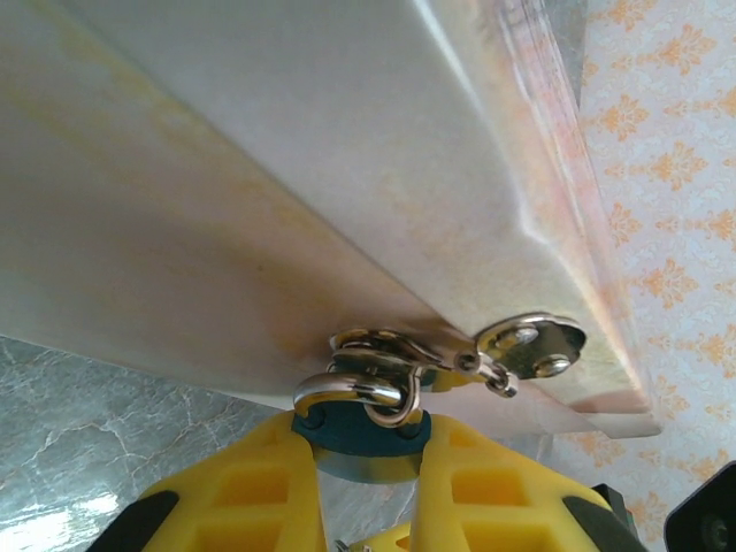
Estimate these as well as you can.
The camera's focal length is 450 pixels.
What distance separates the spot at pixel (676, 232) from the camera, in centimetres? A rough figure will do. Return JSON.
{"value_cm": 54}
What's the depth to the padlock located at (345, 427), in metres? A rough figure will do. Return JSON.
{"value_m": 0.08}
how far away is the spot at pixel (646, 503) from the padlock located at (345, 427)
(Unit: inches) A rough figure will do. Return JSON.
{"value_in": 25}
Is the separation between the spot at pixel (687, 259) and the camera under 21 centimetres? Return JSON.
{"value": false}
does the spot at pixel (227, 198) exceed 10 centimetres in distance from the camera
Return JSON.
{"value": false}
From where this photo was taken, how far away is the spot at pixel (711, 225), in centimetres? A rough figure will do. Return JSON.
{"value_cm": 52}
